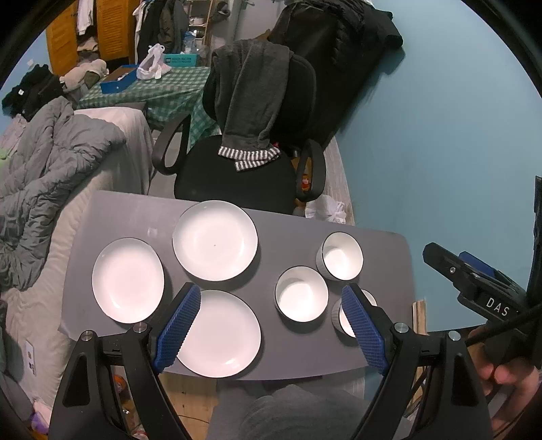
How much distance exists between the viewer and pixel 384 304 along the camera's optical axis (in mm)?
468

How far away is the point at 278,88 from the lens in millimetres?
666

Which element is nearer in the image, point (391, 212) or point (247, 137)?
point (391, 212)

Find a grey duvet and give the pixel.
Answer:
(44, 176)

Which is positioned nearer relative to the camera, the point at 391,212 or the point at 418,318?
the point at 418,318

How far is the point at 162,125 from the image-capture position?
1305mm

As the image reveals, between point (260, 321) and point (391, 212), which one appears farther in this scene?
point (391, 212)

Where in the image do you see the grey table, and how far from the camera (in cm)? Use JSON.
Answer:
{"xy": [281, 223], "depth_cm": 49.5}

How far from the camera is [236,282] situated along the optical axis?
1.361 feet

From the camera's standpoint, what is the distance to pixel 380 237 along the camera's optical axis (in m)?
0.554

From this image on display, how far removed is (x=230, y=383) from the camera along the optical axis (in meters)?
0.679

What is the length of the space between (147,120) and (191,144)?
0.432 m

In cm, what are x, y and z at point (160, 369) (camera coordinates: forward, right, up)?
(6.2, -4.4, -5.8)

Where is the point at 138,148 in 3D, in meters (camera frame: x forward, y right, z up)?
(0.948, -0.734, 0.443)

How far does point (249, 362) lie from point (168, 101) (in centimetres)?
158.2

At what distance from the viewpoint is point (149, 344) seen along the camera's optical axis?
0.221 ft

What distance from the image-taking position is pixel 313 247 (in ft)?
1.604

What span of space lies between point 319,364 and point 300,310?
0.453 feet

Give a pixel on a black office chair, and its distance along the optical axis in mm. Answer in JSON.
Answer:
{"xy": [237, 176], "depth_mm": 789}

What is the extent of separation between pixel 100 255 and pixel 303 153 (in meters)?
0.789
